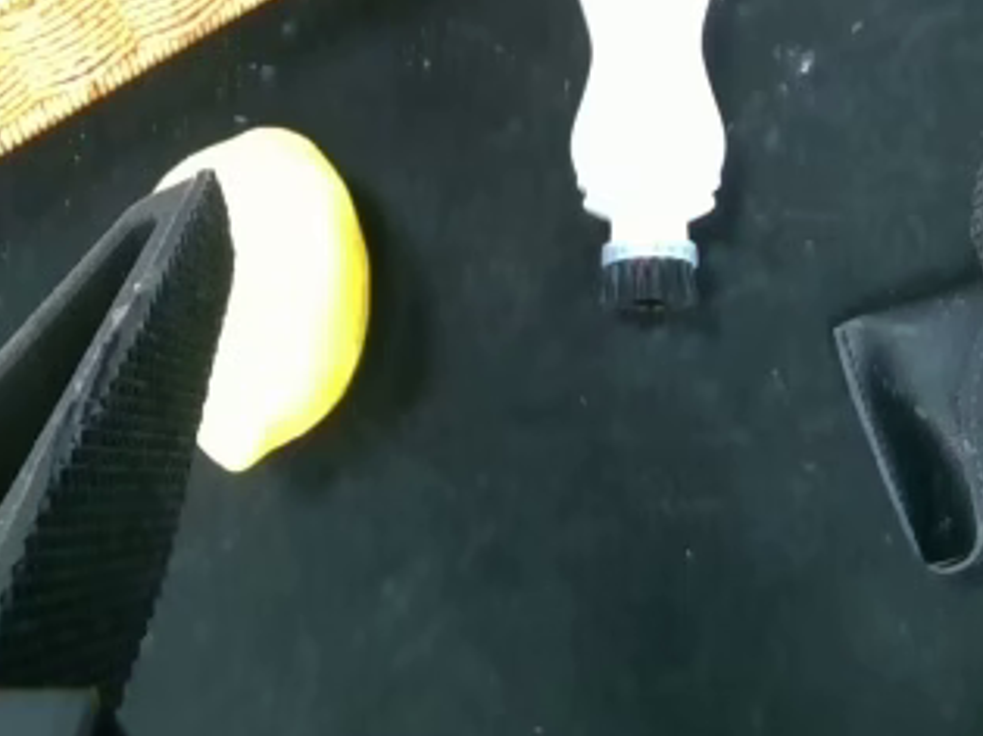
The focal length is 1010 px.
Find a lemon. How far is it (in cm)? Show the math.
Position in the image: (294, 325)
Endpoints: (250, 133), (295, 438)
Size in the image = √((295 - 250)² + (438 - 133)²) = 308 px
Real size ≈ 8.2 cm
Distance from the camera = focal length × real size / size in the image = 1010 × 8.2 / 308 = 26.9 cm
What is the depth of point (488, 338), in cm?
29.6
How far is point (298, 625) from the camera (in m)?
0.27
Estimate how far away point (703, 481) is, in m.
0.29
